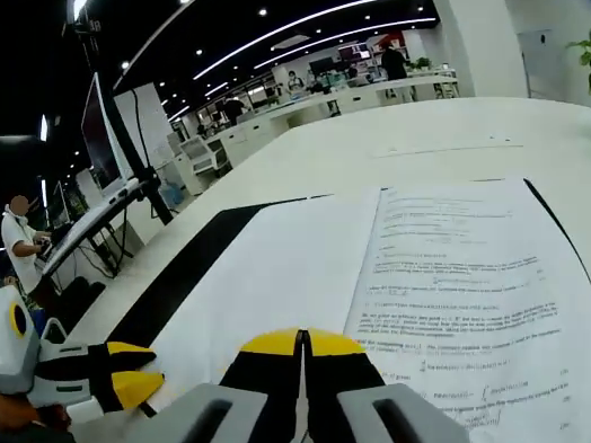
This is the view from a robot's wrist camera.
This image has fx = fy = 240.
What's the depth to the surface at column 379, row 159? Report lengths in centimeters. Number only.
37.5
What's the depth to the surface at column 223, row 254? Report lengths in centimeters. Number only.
28.7
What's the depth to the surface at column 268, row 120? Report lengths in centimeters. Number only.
239.4
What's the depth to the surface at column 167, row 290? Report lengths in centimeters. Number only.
26.5
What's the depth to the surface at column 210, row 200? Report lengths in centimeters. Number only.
52.8
